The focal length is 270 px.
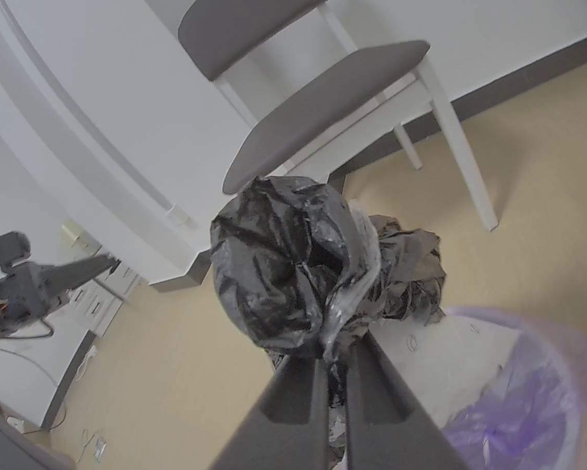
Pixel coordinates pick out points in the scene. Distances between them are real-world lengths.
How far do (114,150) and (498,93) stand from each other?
4.995ft

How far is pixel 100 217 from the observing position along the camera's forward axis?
3.919ft

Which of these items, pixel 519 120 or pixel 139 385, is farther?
pixel 139 385

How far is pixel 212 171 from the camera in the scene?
92.3 centimetres

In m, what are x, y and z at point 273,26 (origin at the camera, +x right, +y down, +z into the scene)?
(-0.065, -0.506, 0.539)

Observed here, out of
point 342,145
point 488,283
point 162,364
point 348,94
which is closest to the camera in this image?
point 348,94

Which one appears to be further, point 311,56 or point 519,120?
point 311,56

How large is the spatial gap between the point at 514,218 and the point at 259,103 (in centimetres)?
77.9

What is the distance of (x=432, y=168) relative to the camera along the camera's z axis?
759 millimetres

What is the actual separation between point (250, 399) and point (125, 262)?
48.00 inches

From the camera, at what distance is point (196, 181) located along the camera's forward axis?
0.993 meters

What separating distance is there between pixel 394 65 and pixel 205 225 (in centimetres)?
105.7

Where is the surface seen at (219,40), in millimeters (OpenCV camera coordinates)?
(-203, -473, 555)

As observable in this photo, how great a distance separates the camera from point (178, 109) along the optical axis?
2.500 ft

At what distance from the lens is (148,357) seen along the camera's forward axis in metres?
1.245

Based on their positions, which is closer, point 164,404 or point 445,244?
point 445,244

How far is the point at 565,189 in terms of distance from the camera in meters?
0.400

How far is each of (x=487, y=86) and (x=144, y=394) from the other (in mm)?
1811

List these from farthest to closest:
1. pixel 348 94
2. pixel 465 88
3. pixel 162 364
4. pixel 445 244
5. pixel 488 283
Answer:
pixel 162 364 > pixel 465 88 > pixel 445 244 > pixel 488 283 > pixel 348 94

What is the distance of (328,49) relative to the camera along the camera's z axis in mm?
743

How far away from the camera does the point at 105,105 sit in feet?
2.736

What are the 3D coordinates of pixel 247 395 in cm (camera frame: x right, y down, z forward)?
(-13.4, 44.1, 70.5)

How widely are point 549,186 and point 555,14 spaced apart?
23.99 inches
